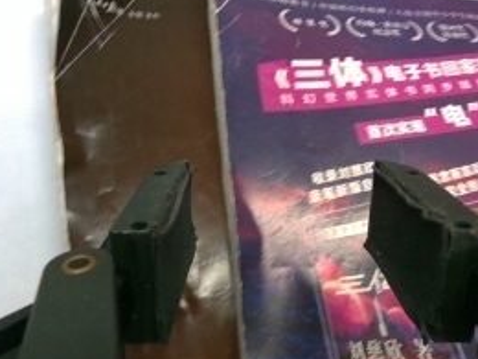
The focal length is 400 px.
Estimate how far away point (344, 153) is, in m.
0.15
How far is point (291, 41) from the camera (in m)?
0.17
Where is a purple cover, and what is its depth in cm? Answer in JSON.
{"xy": [429, 83], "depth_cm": 17.6}
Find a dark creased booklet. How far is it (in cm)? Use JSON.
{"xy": [135, 94], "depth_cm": 15.6}
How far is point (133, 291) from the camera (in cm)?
7.0
